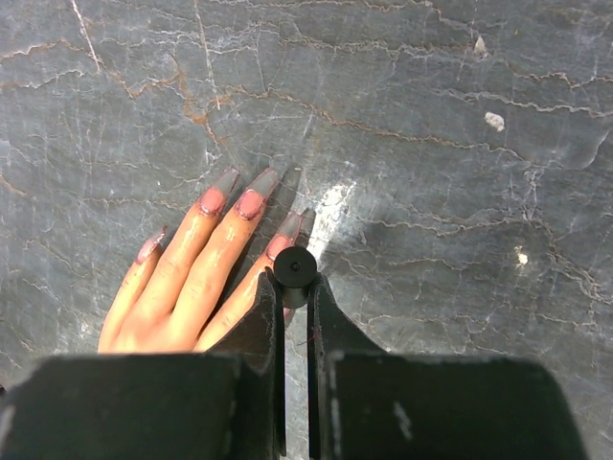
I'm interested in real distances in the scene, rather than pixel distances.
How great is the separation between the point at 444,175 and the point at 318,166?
0.175 ft

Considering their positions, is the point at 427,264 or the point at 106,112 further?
the point at 106,112

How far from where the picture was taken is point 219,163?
0.189 meters

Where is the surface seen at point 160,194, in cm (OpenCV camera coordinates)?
(-8.1, -2.1, 20.9)

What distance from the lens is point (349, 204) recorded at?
163 millimetres

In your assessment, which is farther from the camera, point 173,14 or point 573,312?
point 173,14

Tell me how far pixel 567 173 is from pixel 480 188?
0.028 metres

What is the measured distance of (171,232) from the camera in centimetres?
20.9

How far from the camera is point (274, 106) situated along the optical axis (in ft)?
0.561

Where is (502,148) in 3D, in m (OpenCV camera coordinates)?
(0.072, -0.030, 0.135)

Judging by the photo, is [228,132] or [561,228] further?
[228,132]

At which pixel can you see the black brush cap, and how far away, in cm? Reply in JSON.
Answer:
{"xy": [293, 267], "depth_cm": 13.0}

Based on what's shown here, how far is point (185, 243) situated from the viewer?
0.571 feet

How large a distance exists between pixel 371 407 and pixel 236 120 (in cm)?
16.8

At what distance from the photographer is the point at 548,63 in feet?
0.410

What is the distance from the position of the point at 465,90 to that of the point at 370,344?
0.104m

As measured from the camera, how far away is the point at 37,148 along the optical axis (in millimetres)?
251

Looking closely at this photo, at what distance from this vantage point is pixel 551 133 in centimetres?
12.8
